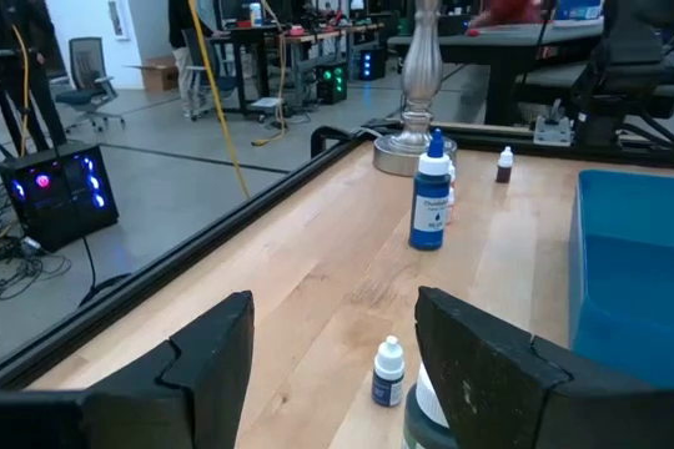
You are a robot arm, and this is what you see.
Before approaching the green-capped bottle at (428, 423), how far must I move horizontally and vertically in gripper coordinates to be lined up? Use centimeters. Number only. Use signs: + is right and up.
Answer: [4.2, -6.9]
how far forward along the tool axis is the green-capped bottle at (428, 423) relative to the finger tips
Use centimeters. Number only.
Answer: 2.4
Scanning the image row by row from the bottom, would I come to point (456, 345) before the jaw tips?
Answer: yes
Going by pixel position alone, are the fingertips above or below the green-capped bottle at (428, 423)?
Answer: above
